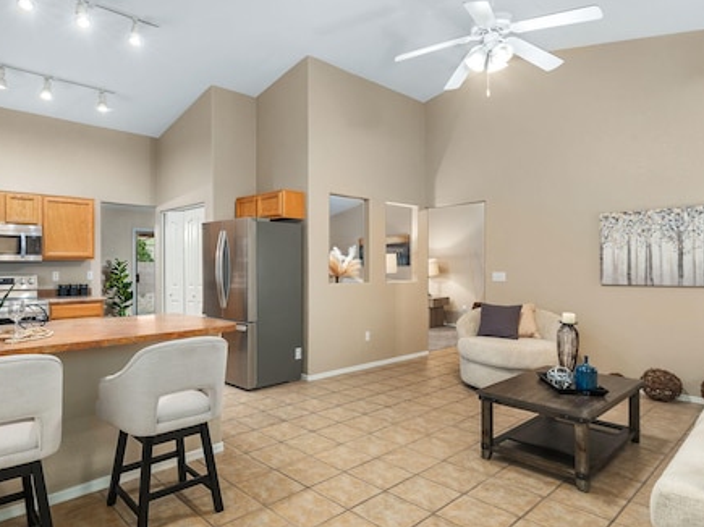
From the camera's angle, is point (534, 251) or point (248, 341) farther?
point (534, 251)

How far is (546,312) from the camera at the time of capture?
5.46 m

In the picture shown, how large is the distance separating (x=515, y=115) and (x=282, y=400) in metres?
4.22

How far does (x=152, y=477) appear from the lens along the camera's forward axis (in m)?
2.65

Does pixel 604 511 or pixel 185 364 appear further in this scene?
pixel 604 511

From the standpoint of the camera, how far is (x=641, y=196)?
508cm

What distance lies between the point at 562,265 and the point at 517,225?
679 mm

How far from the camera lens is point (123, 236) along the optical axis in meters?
8.23

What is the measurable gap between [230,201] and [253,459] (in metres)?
3.32

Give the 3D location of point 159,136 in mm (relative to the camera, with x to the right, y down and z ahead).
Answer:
(-2788, -1824, 6422)

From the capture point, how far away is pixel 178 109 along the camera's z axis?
5.78 meters

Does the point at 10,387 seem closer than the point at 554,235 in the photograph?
Yes

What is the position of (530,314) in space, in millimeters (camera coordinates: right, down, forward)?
(1910, 575, 5405)

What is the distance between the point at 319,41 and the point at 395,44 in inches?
33.2

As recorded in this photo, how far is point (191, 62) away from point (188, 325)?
333 cm

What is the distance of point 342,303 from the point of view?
5.56 m

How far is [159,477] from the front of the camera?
268 centimetres

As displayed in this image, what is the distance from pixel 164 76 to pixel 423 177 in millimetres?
3596

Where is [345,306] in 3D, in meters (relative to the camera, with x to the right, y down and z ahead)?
(-0.11, 0.52, 5.59)

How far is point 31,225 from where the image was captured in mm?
5120

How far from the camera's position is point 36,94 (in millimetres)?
4933

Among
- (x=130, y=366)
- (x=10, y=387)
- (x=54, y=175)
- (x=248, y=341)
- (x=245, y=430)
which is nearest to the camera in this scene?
(x=10, y=387)

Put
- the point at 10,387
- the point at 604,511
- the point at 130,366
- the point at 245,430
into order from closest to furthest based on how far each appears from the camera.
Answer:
the point at 10,387 < the point at 130,366 < the point at 604,511 < the point at 245,430
